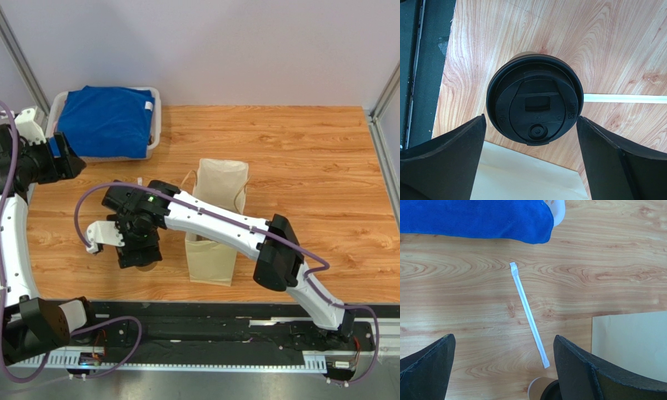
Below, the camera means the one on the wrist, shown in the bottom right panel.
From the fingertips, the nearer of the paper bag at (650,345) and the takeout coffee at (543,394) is the takeout coffee.
